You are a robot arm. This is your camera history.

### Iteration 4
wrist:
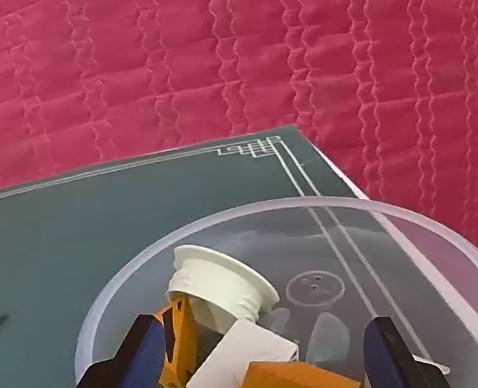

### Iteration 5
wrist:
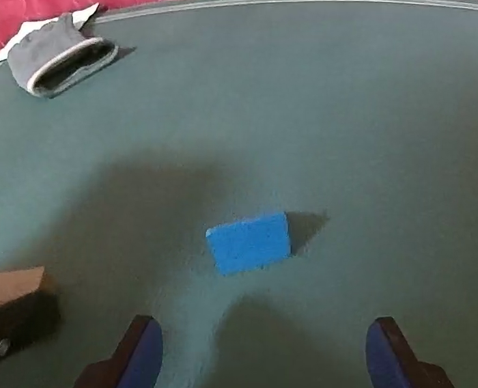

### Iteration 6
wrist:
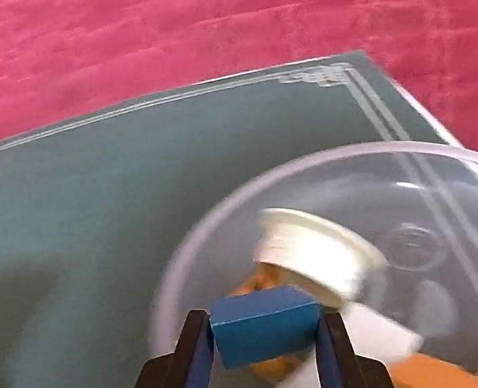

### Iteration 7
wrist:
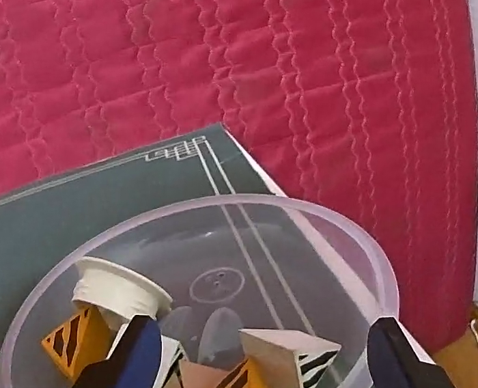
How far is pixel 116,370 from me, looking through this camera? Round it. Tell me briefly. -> Pixel 116,370 is at a depth of 9 centimeters.
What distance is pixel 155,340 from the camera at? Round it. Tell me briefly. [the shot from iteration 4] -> The distance from the camera to pixel 155,340 is 11 centimeters.
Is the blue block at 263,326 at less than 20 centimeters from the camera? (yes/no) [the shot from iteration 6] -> yes
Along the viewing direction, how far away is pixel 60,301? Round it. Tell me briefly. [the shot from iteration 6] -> The distance from the camera to pixel 60,301 is 26 centimeters.
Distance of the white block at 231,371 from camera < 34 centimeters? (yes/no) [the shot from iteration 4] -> yes
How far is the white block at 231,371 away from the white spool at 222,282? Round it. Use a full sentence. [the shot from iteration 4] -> distance from the white block at 231,371 to the white spool at 222,282 is roughly 5 centimeters
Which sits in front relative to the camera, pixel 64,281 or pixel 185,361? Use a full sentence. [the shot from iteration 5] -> Of pixel 64,281 and pixel 185,361, the lower depth value goes to pixel 185,361.
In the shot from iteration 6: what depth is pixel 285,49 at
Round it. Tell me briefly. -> Pixel 285,49 has a depth from the camera of 54 centimeters.
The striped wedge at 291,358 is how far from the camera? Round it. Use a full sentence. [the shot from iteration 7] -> Judging by eye, the striped wedge at 291,358 is 17 centimeters from the camera.
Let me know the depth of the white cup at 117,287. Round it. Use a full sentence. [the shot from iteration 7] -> From the lens, the white cup at 117,287 is about 22 centimeters away.
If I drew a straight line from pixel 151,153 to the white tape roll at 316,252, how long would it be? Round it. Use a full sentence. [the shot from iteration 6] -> Pixel 151,153 and the white tape roll at 316,252 sit about 26 centimeters from each other.
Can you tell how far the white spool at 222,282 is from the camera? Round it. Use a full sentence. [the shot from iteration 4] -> The camera is separated from the white spool at 222,282 by 21 centimeters.
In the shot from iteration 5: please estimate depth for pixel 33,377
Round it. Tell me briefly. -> Pixel 33,377 lies at roughly 15 centimeters from the camera.
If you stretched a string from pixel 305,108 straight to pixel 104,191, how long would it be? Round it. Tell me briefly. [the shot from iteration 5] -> The distance of pixel 305,108 from pixel 104,191 is about 13 centimeters.
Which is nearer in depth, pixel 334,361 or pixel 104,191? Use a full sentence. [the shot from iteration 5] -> Looking at pixel 334,361 and pixel 104,191, what sits nearer the lens is pixel 334,361.
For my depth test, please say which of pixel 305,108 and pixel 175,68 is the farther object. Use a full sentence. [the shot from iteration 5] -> Between pixel 175,68 and pixel 305,108, the one that lies farther from the camera is pixel 175,68.
